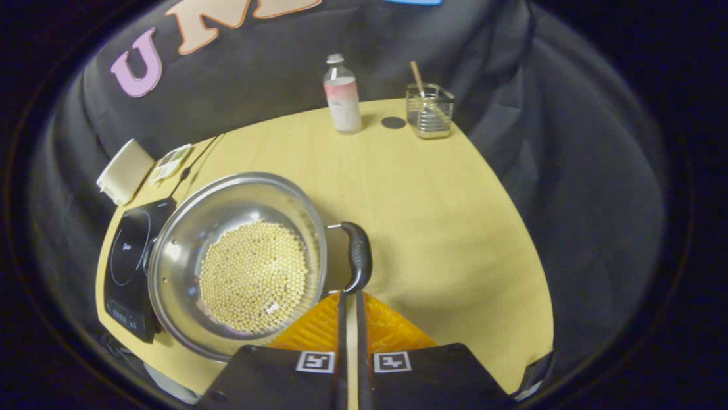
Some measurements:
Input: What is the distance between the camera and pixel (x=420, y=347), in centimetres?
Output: 7.3 centimetres
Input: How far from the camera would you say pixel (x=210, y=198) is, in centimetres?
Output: 25.9 centimetres
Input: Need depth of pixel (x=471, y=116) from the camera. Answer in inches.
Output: 23.5 inches
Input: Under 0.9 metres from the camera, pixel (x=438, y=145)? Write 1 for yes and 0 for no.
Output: 1
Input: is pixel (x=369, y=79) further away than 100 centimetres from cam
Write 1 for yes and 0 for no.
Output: 0
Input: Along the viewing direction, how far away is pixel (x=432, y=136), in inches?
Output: 15.9 inches
